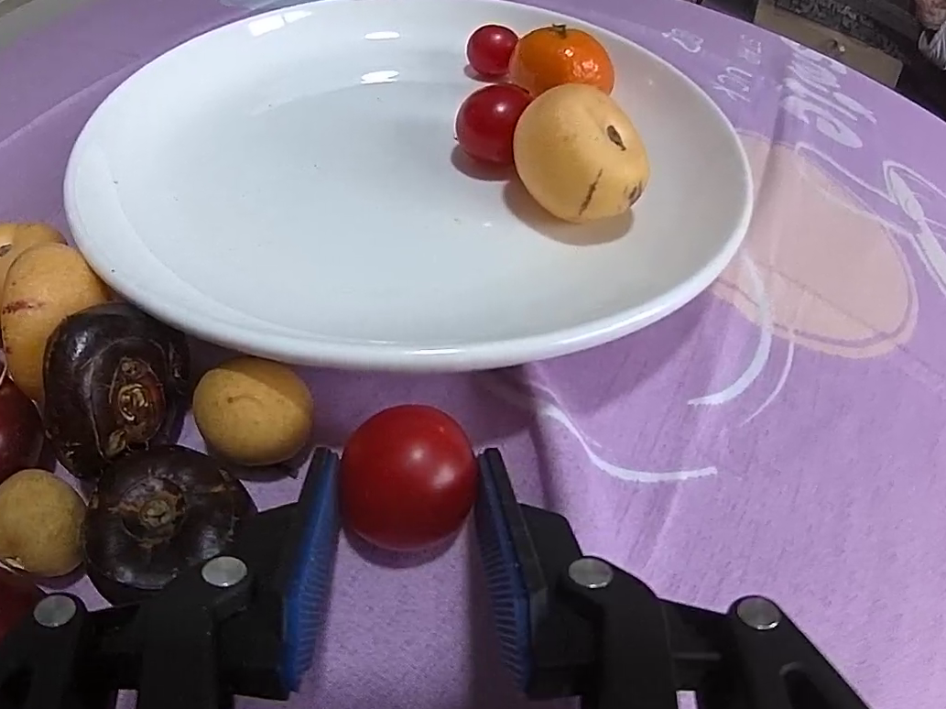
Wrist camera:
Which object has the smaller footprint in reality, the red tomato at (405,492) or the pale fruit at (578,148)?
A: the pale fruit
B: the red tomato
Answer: B
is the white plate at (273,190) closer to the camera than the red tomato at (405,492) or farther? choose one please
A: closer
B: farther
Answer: B
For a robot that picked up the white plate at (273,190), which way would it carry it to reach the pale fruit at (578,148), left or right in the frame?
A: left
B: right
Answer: B
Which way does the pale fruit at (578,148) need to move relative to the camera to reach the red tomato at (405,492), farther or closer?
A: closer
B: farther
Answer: A
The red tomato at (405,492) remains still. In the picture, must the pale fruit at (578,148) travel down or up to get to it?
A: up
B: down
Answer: B
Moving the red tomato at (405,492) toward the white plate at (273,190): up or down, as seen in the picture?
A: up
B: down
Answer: A
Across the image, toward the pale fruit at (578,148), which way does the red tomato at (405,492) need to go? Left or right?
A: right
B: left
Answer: A
